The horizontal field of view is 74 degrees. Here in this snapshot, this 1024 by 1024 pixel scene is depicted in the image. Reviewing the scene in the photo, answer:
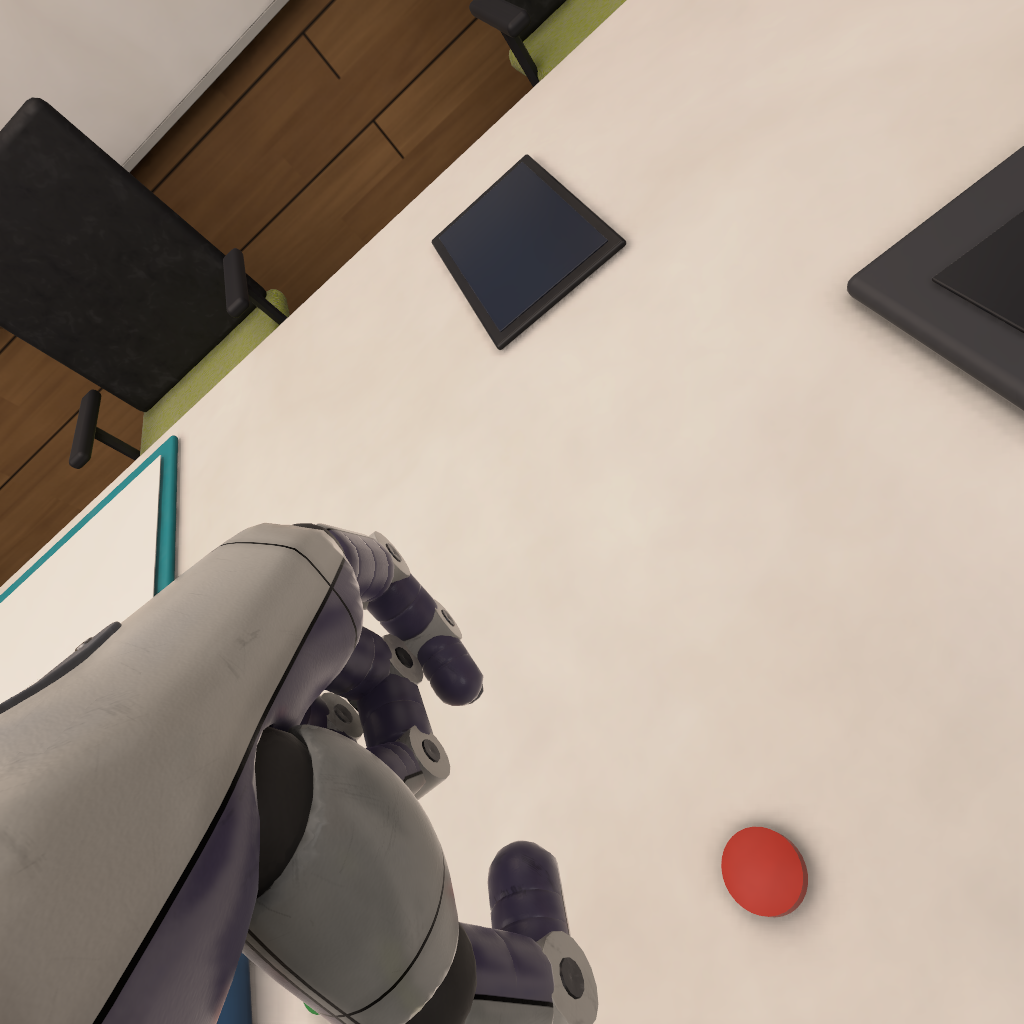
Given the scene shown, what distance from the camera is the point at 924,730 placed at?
337 mm

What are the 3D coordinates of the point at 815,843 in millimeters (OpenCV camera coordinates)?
(152, 166, 341)

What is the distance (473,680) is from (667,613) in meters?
0.285

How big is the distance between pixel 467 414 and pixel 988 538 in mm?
440

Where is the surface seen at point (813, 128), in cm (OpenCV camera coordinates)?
(25.9, -33.0, 58.3)

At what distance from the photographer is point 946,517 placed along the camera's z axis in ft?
1.240

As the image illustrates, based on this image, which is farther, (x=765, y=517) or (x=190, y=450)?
(x=190, y=450)

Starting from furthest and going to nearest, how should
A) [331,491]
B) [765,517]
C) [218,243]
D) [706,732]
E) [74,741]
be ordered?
[218,243], [331,491], [765,517], [706,732], [74,741]

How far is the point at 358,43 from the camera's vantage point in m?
1.792

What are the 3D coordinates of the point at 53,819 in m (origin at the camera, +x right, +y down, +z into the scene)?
(-0.044, 0.029, 0.065)

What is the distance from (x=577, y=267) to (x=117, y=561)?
2.359 ft

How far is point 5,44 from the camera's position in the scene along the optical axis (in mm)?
1528

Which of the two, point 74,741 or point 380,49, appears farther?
point 380,49

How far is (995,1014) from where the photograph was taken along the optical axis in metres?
0.279

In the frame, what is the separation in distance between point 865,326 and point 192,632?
19.21 inches

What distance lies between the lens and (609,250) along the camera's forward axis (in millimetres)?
650

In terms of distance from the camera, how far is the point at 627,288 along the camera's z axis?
2.038 ft

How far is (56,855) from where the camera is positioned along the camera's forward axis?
2.49 inches

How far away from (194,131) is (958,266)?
1.975 m

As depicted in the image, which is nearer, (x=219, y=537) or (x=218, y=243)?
(x=219, y=537)

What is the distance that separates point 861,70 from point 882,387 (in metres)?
0.340

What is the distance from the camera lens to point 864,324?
46.5 cm

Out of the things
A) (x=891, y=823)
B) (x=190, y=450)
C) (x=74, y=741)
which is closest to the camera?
(x=74, y=741)
